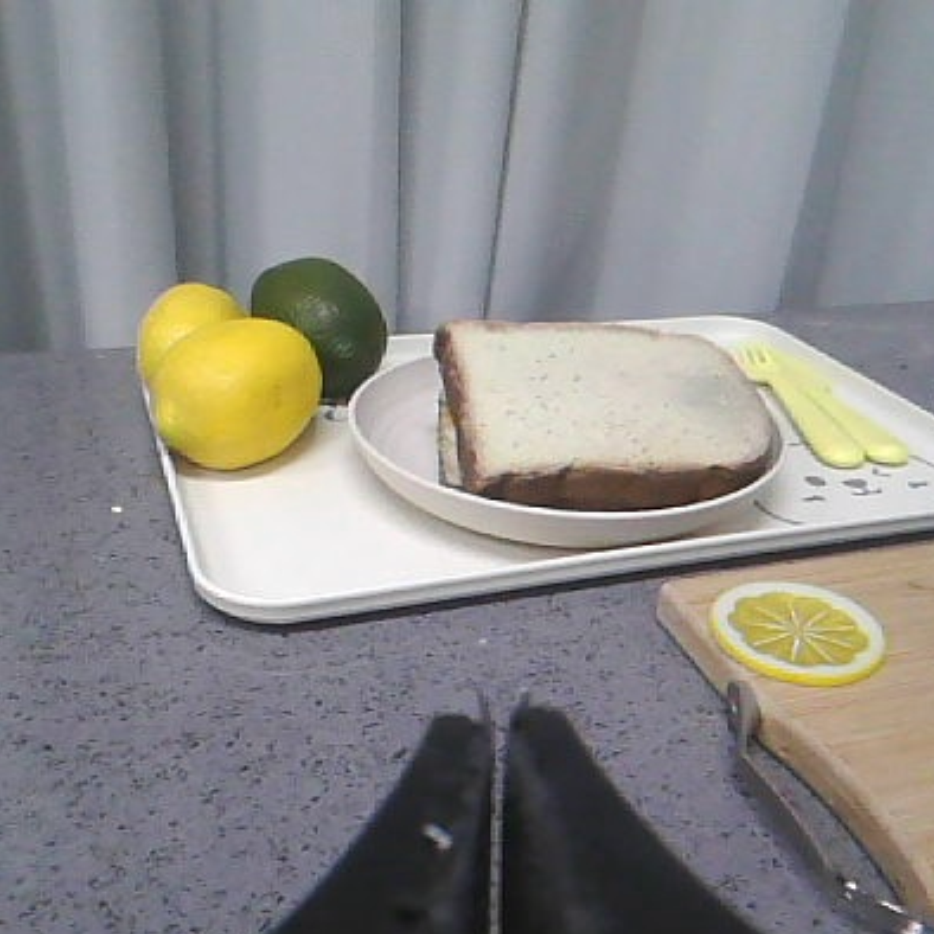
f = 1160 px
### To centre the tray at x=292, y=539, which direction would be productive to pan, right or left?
Left.

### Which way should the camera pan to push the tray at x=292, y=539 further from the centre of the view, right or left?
Right.

